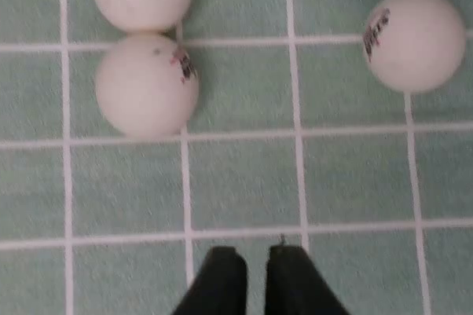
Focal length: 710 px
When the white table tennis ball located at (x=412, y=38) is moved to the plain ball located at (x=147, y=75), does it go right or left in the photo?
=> Left.
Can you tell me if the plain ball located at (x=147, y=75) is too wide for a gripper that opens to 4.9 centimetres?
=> No.
